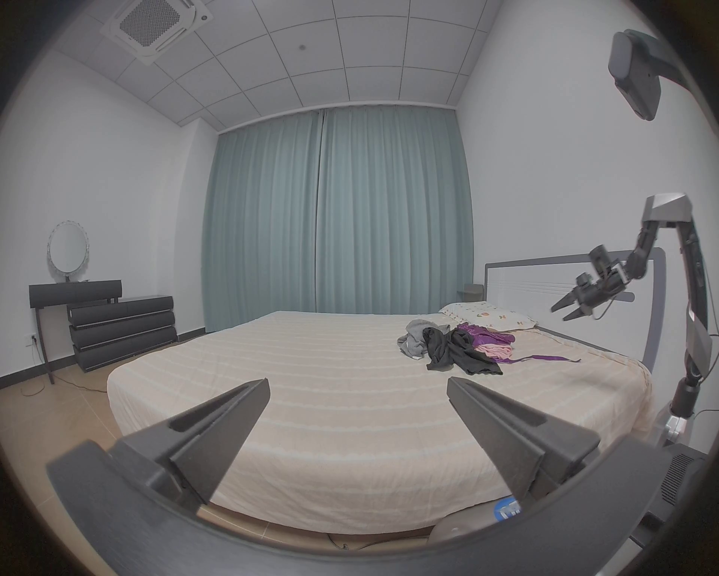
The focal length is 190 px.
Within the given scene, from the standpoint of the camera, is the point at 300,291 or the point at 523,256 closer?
the point at 523,256

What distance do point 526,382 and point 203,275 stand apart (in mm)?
3112

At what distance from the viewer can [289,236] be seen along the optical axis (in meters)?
2.024

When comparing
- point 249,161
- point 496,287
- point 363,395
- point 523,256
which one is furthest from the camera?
point 249,161

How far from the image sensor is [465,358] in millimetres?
656

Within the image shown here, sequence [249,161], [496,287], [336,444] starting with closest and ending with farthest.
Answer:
1. [336,444]
2. [496,287]
3. [249,161]

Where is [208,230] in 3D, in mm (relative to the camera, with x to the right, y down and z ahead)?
(-1990, -758, 2109)

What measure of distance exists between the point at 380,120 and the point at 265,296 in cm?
249.3

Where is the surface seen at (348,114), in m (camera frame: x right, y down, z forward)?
(-0.130, -2.127, 1.889)

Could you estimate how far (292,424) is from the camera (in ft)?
1.211

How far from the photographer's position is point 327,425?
37.9 centimetres

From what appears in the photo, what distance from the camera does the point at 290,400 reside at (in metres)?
0.458

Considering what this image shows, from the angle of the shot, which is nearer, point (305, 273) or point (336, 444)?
point (336, 444)

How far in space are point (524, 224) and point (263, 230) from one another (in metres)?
2.472

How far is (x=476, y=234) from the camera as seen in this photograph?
71.04 inches

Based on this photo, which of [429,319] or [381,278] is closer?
[429,319]

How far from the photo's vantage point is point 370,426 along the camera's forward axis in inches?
14.82

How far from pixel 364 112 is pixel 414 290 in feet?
7.332

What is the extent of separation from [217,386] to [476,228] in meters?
2.317

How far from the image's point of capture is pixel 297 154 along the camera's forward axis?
1961mm

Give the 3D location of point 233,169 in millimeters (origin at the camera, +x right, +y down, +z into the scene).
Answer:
(-1650, -1562, 2036)

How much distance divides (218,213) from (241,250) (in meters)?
0.658

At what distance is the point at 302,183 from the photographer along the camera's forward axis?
6.483ft
